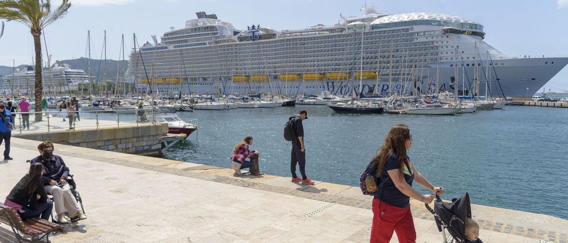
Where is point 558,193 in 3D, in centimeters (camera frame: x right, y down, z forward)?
(827, 217, 1288)

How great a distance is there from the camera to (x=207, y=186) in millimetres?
7480

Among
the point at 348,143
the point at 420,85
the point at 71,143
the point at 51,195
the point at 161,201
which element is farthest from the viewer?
the point at 420,85

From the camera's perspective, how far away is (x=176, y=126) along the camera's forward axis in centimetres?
2195

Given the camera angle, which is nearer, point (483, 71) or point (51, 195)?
point (51, 195)

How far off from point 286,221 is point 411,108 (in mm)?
47050

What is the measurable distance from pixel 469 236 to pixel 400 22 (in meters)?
80.2

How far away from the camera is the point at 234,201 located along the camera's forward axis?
6.47 meters

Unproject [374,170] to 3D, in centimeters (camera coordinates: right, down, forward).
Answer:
(78, 42, 367)

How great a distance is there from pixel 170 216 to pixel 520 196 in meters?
10.8

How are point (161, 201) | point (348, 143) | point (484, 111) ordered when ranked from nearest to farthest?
point (161, 201)
point (348, 143)
point (484, 111)

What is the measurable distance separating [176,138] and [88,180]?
11.8m

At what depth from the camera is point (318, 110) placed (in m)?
59.3

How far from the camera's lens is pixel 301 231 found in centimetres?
516

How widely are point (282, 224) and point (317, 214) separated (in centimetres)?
65

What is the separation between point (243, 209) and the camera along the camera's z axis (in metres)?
6.09

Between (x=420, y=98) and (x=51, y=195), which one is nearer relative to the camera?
(x=51, y=195)

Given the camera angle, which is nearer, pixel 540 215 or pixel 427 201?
pixel 427 201

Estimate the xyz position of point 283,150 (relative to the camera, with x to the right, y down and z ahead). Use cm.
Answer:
(-3, 147, 2134)

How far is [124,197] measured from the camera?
660 cm

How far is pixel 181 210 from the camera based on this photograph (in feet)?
19.7

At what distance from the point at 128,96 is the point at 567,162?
231 feet

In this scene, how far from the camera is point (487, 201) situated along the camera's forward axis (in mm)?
11797
